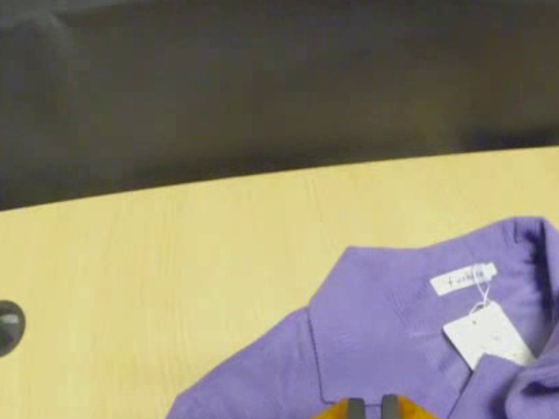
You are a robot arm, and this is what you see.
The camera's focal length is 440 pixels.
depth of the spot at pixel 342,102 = 36.6 centimetres
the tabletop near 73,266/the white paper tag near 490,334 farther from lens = the tabletop
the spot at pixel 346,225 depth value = 35.3 centimetres
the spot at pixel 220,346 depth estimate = 27.2 centimetres
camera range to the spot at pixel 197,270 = 32.5 centimetres
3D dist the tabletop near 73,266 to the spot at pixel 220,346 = 15.7 centimetres
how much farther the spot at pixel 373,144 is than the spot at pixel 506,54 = 7.3 centimetres
